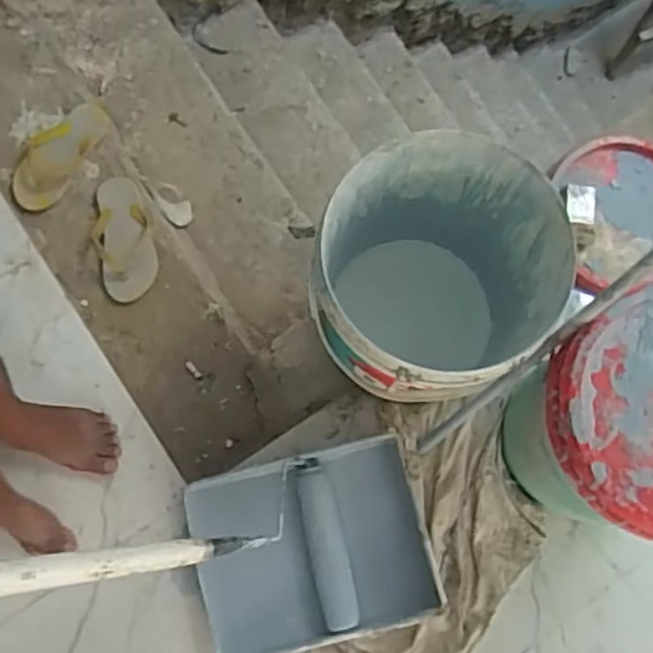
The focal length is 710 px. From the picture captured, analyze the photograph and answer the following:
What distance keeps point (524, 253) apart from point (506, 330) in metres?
0.138

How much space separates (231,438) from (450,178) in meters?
0.550

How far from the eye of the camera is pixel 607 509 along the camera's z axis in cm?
81.4

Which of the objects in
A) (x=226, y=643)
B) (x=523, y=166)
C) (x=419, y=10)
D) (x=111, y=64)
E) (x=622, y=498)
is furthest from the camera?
(x=419, y=10)

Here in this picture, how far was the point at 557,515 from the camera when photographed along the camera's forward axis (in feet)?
3.725

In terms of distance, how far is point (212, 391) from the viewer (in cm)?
122.7

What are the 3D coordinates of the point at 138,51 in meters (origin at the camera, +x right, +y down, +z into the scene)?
(-0.394, -0.575, 1.523)

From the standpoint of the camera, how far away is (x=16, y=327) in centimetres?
121.2

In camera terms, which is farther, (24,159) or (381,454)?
(24,159)

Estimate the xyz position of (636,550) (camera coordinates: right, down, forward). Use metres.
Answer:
(0.494, 0.357, 1.122)

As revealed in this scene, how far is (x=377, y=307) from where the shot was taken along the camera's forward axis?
1238 millimetres

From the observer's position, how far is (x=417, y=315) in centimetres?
120.2

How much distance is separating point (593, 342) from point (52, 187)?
959mm

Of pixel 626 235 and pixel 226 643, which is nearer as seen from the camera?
pixel 226 643

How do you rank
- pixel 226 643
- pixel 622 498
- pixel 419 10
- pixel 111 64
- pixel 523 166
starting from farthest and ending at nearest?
pixel 419 10
pixel 111 64
pixel 226 643
pixel 523 166
pixel 622 498

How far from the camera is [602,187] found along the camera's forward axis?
1.271 m

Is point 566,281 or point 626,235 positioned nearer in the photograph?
point 566,281

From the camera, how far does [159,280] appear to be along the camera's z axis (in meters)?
1.277

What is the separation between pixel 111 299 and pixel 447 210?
60.2 centimetres

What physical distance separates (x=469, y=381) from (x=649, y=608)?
575mm

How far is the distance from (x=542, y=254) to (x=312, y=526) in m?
0.516

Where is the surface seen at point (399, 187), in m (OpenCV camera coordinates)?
(0.105, -0.198, 1.027)

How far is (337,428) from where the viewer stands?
1.186 m
